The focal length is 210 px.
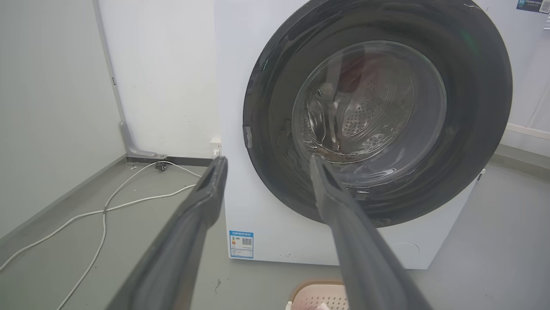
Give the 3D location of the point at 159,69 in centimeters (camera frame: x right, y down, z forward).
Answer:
(-54.9, -37.8, 100.0)

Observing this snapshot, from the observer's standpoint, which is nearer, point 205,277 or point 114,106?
point 205,277

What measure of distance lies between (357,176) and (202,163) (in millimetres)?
966

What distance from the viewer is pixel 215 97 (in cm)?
105.9

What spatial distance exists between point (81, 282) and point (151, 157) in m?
0.72

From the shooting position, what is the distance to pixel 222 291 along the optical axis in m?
0.59

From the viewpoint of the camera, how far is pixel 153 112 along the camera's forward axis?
1.11m

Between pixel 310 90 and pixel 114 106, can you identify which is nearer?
pixel 310 90

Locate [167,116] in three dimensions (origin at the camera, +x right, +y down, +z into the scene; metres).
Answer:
(-0.565, -0.169, 1.122)

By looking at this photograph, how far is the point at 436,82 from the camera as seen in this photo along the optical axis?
38.1 cm

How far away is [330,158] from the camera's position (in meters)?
0.51

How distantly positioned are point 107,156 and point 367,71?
120.9 cm

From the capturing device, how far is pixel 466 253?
695mm

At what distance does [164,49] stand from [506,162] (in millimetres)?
2114

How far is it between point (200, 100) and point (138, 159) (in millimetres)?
547

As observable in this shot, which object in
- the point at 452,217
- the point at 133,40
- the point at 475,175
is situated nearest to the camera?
the point at 475,175

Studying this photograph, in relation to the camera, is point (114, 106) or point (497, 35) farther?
point (114, 106)

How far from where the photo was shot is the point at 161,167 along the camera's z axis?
1.19m

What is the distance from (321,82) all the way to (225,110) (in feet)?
0.67

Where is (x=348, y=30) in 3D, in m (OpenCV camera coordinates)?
(0.128, -0.201, 0.352)

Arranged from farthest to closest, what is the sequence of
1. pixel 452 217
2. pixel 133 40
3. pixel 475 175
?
pixel 133 40 > pixel 452 217 > pixel 475 175

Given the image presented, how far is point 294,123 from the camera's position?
444mm

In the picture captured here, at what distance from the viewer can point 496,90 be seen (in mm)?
345
